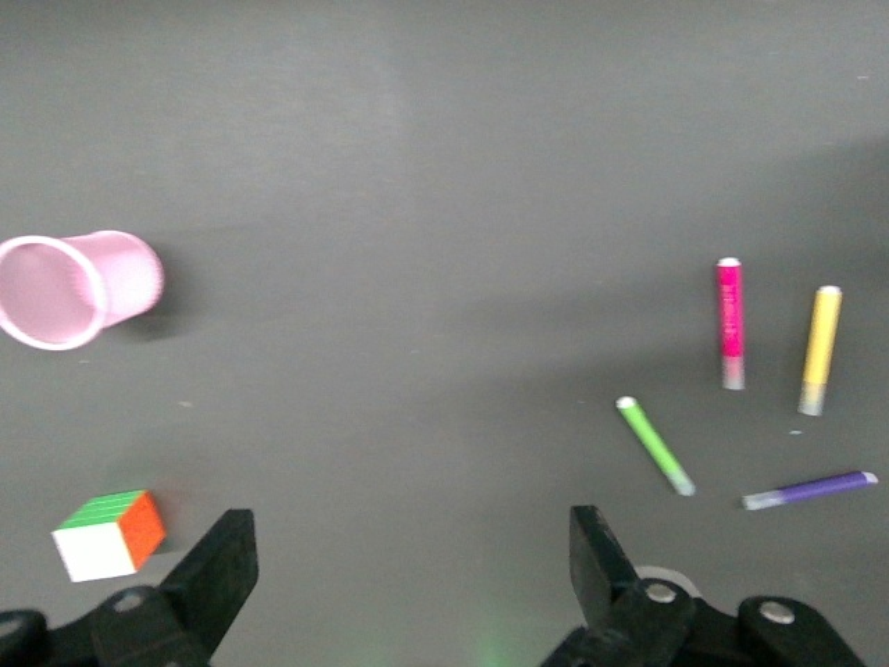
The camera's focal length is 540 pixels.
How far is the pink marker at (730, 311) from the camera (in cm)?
54.8
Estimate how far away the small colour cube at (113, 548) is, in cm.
56.0
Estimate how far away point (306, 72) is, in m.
0.457
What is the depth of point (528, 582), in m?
0.601
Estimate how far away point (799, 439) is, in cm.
55.6
